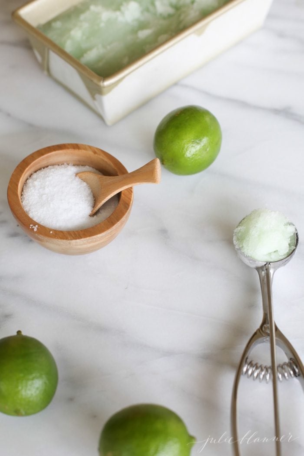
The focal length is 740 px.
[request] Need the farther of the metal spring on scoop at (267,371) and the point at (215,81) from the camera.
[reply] point at (215,81)
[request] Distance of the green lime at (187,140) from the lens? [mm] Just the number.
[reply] 604
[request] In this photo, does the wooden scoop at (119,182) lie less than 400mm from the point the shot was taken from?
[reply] no
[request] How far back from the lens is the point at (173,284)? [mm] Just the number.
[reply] 592
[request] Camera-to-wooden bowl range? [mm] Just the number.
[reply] 547
